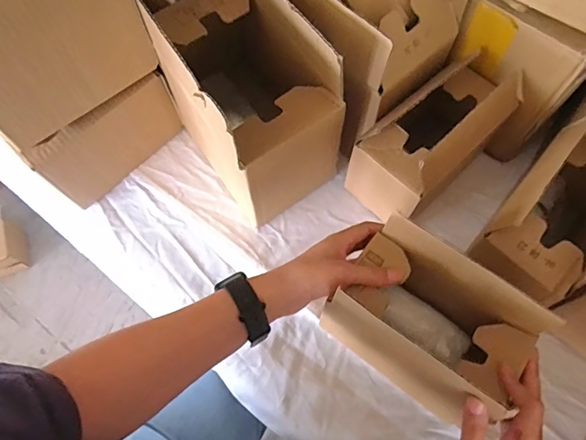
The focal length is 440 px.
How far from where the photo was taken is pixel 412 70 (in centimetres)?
47.7

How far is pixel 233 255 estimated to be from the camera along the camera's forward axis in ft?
1.805

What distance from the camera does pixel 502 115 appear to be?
1.614 feet

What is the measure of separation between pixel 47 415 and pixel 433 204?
1.576 feet

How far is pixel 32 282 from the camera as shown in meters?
1.149

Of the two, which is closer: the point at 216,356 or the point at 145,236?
the point at 216,356

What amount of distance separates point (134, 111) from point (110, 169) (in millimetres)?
87

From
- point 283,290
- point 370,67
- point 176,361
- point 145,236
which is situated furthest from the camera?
point 145,236

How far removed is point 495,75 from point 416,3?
0.127 meters

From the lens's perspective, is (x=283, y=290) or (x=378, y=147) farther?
(x=378, y=147)

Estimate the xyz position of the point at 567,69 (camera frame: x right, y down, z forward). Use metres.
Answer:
(0.280, -0.154, 0.446)

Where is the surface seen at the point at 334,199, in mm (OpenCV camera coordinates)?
(56, -28, 599)

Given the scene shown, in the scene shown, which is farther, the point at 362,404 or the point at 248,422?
the point at 248,422

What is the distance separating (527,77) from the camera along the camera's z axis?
48.3cm

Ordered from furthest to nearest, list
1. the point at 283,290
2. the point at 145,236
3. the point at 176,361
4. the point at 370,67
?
the point at 145,236
the point at 370,67
the point at 283,290
the point at 176,361

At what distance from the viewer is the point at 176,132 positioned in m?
0.621

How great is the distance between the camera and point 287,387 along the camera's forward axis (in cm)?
49.7

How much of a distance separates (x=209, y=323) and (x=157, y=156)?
317mm

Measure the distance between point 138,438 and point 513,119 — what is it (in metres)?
0.613

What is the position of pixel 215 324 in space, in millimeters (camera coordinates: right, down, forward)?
(-66, 89, 377)

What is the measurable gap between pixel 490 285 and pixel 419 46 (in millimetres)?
257

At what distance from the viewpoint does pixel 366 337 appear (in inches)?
16.10

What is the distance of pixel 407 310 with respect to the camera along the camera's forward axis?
482mm
